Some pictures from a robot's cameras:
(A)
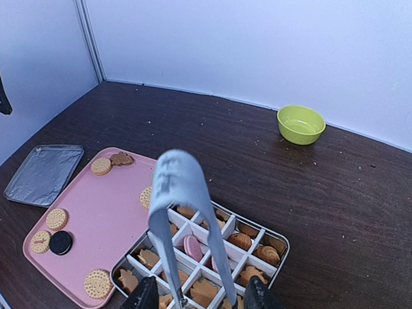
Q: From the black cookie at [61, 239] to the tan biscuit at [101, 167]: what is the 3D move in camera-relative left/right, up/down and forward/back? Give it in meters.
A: 0.036 metres to the right; 0.127 metres up; 0.119 metres forward
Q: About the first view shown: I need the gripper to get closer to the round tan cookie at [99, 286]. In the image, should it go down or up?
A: down
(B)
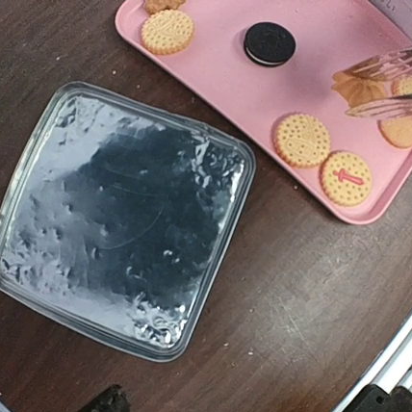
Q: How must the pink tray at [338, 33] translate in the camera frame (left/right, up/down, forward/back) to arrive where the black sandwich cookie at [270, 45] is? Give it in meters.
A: 0.071 metres to the left; 0.038 metres down; 0.024 metres back
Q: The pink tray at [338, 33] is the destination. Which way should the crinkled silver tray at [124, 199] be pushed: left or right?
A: right
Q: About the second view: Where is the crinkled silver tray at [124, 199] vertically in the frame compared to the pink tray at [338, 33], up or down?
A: down
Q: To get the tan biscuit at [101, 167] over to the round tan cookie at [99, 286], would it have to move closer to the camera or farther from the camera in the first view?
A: closer
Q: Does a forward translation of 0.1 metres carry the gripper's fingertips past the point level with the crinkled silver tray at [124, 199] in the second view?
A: no
